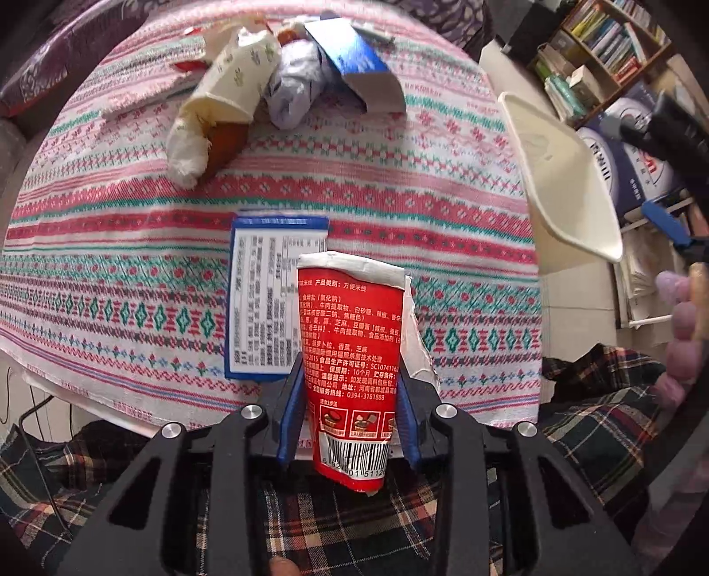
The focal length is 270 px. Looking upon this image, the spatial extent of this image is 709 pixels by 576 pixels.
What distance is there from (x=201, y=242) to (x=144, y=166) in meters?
0.106

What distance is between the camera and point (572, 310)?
1.722 ft

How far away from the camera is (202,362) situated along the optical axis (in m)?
0.153

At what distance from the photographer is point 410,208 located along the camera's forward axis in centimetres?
19.1

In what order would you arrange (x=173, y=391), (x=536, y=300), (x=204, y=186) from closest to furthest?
(x=173, y=391)
(x=204, y=186)
(x=536, y=300)

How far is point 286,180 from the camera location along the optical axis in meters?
0.181

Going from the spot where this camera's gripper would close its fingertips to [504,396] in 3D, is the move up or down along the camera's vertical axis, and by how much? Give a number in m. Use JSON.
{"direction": "down", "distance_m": 0.046}

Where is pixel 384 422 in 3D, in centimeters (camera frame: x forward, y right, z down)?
(9.4, 1.3, 4.8)

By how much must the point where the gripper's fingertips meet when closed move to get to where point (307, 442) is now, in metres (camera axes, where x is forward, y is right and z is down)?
(0.023, -0.026, 0.060)

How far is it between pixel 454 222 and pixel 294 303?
134 millimetres

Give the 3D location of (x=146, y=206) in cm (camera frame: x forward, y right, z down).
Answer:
(16.3, -15.9, -6.8)

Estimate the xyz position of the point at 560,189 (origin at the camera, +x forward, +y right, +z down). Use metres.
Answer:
(0.359, 0.384, -0.189)

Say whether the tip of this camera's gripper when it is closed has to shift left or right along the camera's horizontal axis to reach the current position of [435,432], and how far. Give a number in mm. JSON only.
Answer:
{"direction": "right", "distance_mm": 26}

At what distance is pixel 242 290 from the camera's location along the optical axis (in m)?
0.146

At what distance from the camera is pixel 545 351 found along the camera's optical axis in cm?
49.9

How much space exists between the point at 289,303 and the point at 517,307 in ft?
0.574

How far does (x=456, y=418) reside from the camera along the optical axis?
0.072 meters

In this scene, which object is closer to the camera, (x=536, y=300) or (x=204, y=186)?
(x=204, y=186)

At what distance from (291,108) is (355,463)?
0.708ft

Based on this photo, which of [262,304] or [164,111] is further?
[164,111]

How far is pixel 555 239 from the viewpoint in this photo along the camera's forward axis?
0.224 metres

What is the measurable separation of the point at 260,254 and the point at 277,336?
4.8cm

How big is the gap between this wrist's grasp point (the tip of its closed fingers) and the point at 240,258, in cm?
8.5

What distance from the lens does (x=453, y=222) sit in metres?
0.194

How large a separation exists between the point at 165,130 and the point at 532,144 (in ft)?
1.673

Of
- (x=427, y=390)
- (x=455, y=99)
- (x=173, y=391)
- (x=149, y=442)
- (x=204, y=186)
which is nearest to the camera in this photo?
(x=149, y=442)

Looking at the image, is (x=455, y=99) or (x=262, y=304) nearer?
(x=262, y=304)
